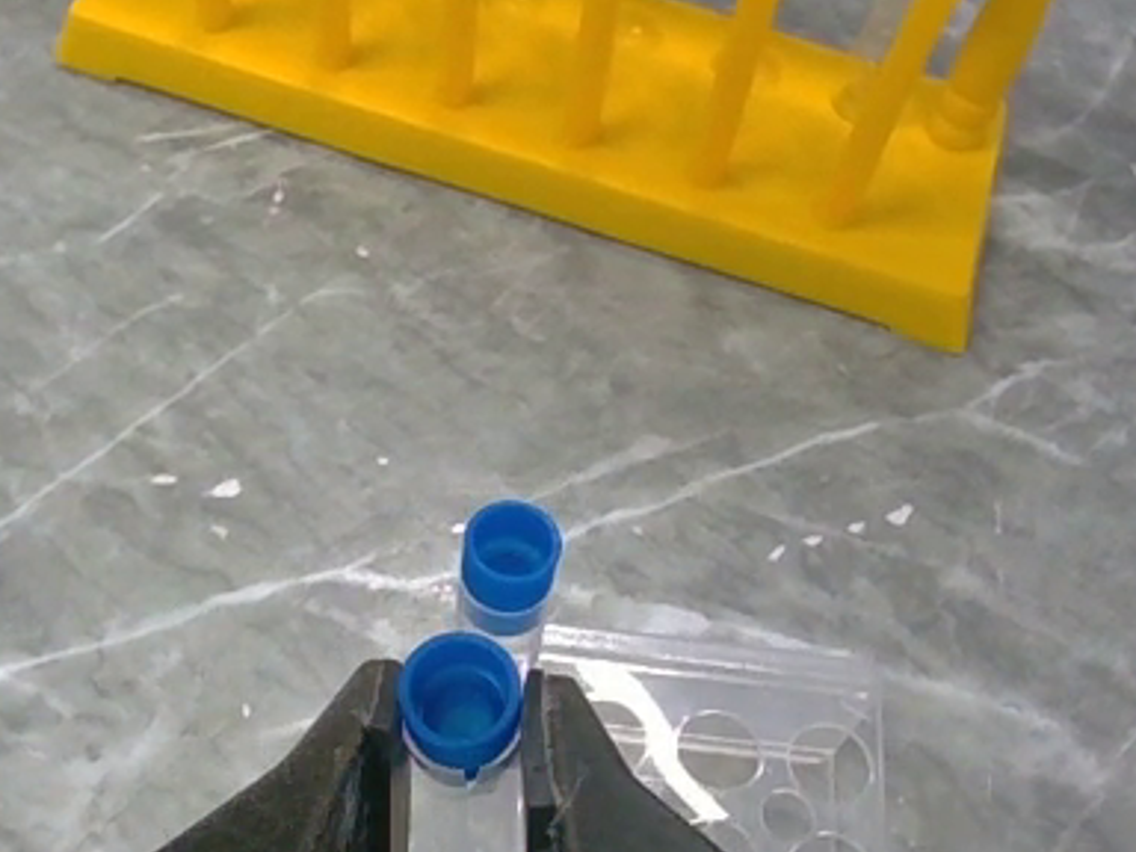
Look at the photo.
width of the small blue-capped tube seen at column 460, row 684: 1.3 cm.
the small blue-capped tube seen at column 460, row 684 camera distance: 13.6 cm.
